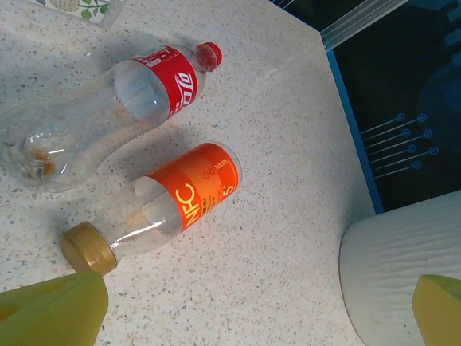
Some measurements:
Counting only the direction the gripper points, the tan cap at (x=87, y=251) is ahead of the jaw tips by 9 centimetres.
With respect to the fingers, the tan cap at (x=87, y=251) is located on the left.
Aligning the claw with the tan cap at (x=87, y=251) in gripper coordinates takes 11 centimetres to the left and 6 centimetres down.
